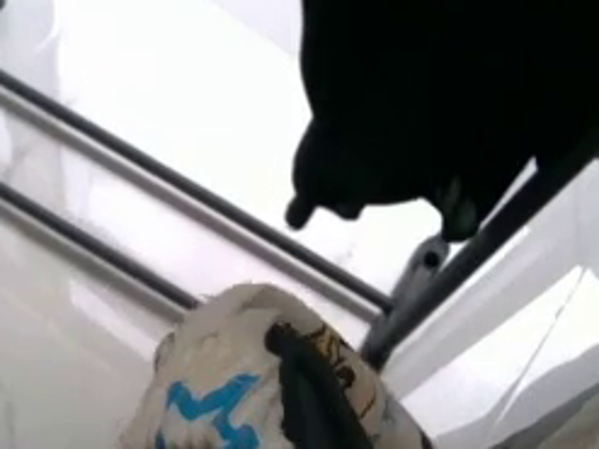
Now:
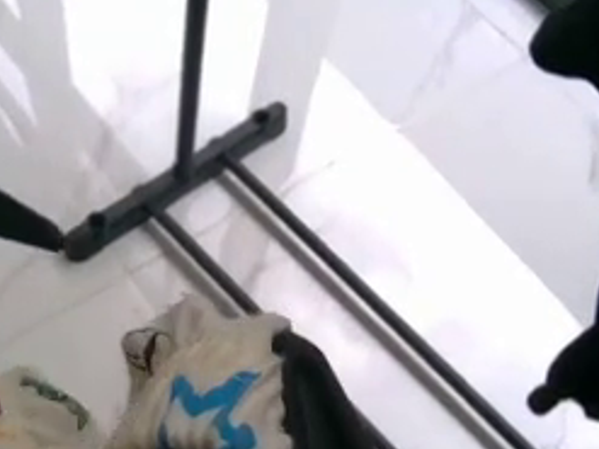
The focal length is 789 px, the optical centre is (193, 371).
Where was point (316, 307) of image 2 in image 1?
[87, 180]
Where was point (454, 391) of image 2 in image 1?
[241, 228]
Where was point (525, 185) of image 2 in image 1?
[262, 2]
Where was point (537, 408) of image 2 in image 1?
[295, 223]
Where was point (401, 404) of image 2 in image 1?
[193, 254]
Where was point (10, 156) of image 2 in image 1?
out of view
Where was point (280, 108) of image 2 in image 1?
out of view
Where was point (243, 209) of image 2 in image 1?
out of view
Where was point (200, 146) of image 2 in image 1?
out of view
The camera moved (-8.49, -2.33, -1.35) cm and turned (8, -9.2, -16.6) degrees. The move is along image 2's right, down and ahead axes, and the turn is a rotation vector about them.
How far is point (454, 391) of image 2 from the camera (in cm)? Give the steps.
Same point in image 1: (241, 228)
Lens distortion: small
With the camera's turn undone = (241, 228) rotated by (-8, 9.2, 16.6) degrees = (391, 374)
Disparity in x = 391 - 454 = -63 px
Pixels from centre = 391 - 193 = 198 px
Depth = (focal length × move right - pixels from centre × move ahead) / disparity = (789 × (-8.49) - 198 × (-1.35)) / (-63) = (-6698.61 - (-267.3)) / (-63) = -6431.31 / (-63) = 102.1 cm
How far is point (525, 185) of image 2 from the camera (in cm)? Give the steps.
Same point in image 1: (262, 2)
Lens distortion: small
With the camera's turn undone = (262, 2) rotated by (-8, 9.2, 16.6) degrees = (471, 169)
Disparity in x = 471 - 525 = -54 px
Pixels from centre = 471 - 193 = 278 px
Depth = (focal length × move right - pixels from centre × move ahead) / disparity = (789 × (-8.49) - 278 × (-1.35)) / (-54) = (-6698.61 - (-375.3)) / (-54) = -6323.31 / (-54) = 117.1 cm
